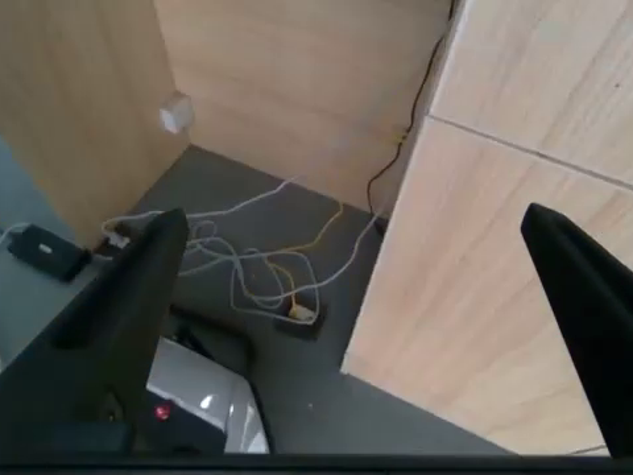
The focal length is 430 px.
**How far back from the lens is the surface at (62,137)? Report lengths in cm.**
102.0 cm

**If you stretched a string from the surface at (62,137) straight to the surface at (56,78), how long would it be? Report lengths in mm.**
139 mm

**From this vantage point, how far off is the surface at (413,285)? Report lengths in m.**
0.594 m

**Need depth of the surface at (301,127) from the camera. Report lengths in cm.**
121.5 cm

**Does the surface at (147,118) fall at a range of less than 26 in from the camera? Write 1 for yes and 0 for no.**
0

